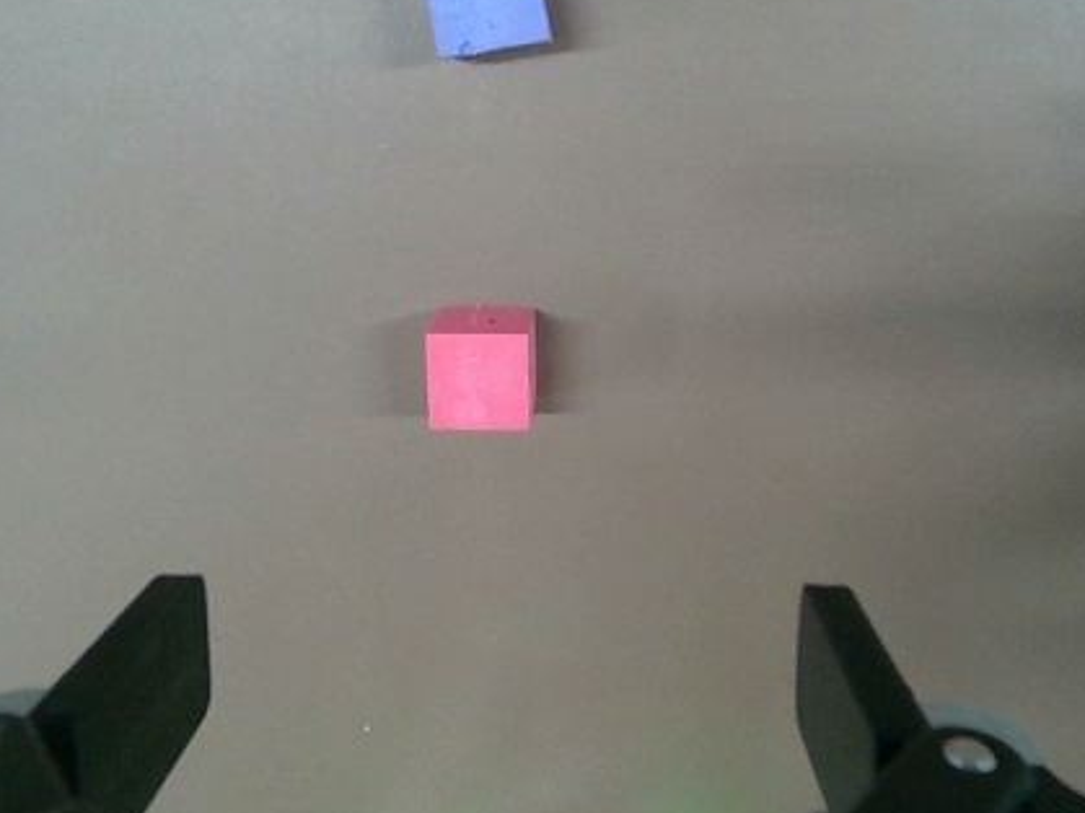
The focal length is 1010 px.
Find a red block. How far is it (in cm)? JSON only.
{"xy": [482, 348], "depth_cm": 58.1}
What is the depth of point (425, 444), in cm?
65.2
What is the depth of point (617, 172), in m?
0.616
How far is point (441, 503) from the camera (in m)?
0.660
